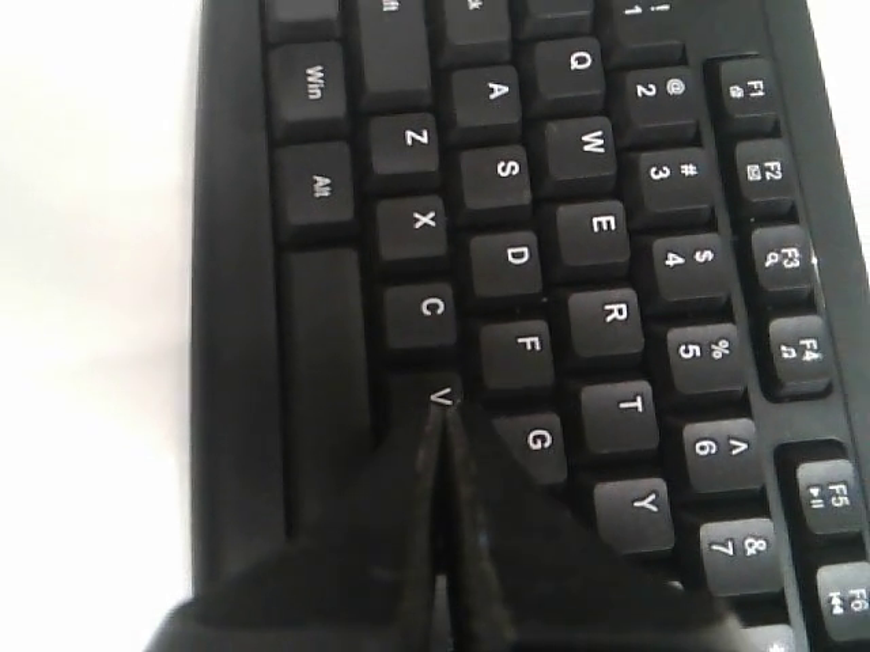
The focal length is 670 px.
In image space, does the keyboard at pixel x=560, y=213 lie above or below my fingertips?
above
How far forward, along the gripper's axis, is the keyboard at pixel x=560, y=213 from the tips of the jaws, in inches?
approx. 1.5 in
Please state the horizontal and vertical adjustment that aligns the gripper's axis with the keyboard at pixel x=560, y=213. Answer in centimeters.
right 2.6 cm; up 4.1 cm
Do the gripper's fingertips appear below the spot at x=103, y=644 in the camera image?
no
